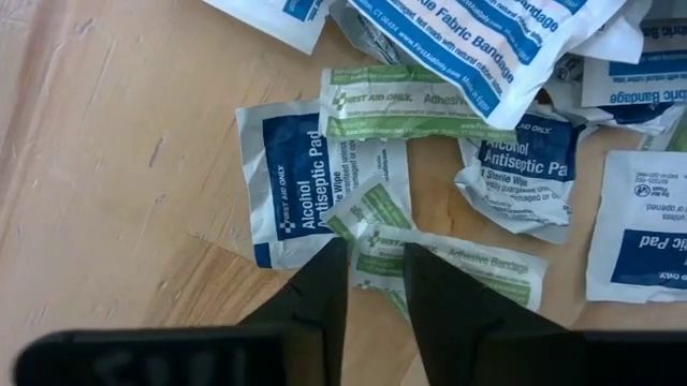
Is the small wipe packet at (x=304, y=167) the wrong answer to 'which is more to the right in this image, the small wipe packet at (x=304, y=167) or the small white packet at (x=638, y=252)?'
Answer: yes
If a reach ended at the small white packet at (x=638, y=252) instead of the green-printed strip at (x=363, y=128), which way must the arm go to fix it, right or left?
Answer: left
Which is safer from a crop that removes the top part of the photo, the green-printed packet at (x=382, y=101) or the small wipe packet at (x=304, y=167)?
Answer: the small wipe packet
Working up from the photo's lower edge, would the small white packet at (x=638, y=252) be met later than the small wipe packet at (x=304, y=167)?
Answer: no
